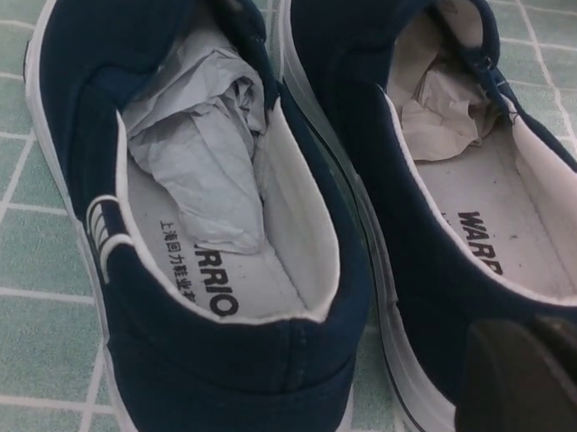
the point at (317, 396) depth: 17.8 centimetres
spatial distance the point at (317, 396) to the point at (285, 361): 1.9 centimetres
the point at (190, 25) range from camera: 25.3 centimetres
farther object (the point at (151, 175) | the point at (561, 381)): the point at (151, 175)
